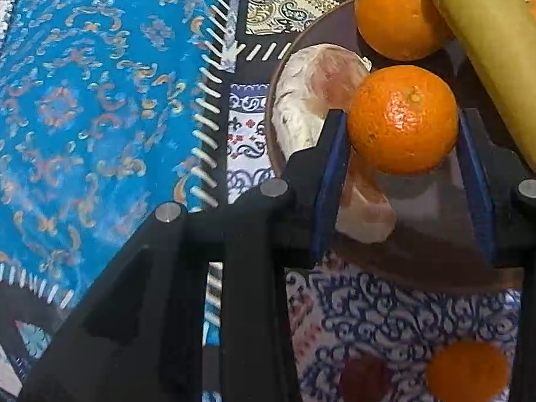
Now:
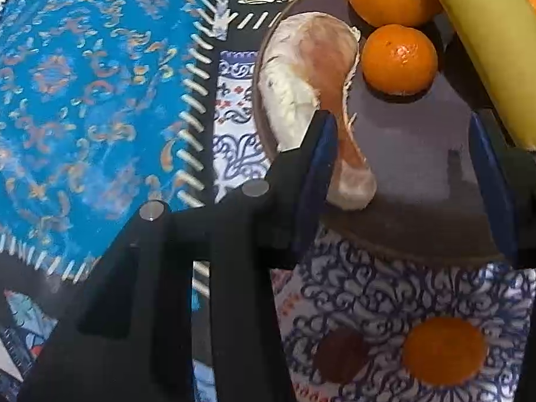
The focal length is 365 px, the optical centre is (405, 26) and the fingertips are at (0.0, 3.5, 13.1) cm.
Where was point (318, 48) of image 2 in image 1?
[330, 81]
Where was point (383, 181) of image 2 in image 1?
[401, 214]
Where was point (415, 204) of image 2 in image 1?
[433, 234]
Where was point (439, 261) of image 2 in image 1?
[460, 289]
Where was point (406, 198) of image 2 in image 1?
[425, 229]
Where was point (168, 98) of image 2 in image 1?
[178, 133]
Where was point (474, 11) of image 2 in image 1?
[486, 37]
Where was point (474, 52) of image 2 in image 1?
[488, 79]
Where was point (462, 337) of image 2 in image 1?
[485, 360]
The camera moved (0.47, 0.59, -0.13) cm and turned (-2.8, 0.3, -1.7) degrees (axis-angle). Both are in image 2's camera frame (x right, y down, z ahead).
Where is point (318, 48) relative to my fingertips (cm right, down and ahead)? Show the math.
Same point in image 1: (330, 81)
Lens distortion: small
With the camera's turn undone = (330, 81) rotated by (2.8, -0.3, 1.7) degrees = (327, 61)
Parallax in y = 61 - 48 = 13 px
Pixels from centre = 61 - 26 = 35 px
Depth = (focal length × move down - pixels from centre × move ahead) / parallax = (365 × 0.59 - 35 × (-0.13)) / 13 = (215.35 - (-4.55)) / 13 = 219.9 / 13 = 16.9 cm
Right of the camera ≈ -4.2 cm
Down from the camera ≈ 1.0 cm
From the fingertips = (right, down, depth) - fingertips = (-4.2, 1.0, 16.9) - (0.0, 3.5, 13.1) = (-4.2, -2.5, 3.8) cm
Between the fingers? no
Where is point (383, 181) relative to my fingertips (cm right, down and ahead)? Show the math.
Same point in image 1: (401, 214)
Lens distortion: noticeable, but triangulation still works here
With the camera's turn undone = (401, 214) rotated by (2.8, -0.3, 1.7) degrees = (394, 192)
Parallax in x = 394 - 383 = 11 px
Pixels from centre = 394 - 405 = -11 px
Depth = (focal length × move right - pixels from centre × move ahead) / parallax = (365 × 0.47 - (-11) × (-0.13)) / 11 = (171.55 - 1.43) / 11 = 170.12 / 11 = 15.5 cm
Right of the camera ≈ -1.0 cm
Down from the camera ≈ 7.0 cm
From the fingertips = (right, down, depth) - fingertips = (-1.0, 7.0, 15.5) - (0.0, 3.5, 13.1) = (-1.0, 3.5, 2.4) cm
Between the fingers? no
